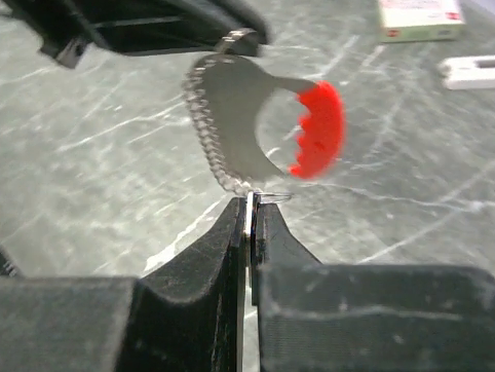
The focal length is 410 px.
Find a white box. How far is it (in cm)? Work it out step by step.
Position in the image: (413, 19)
Edges: (380, 20), (463, 16)
Apparent size = √((463 - 380)² + (20 - 16)²) = 83 px
True size ≈ 11.8 cm
Depth = focal length · true size / apparent size = 410 · 11.8 / 83 = 58.3 cm
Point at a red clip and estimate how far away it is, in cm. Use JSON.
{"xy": [321, 137], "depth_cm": 24.7}
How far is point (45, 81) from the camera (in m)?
0.556
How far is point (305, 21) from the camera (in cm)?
60.6
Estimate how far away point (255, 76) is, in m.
0.215
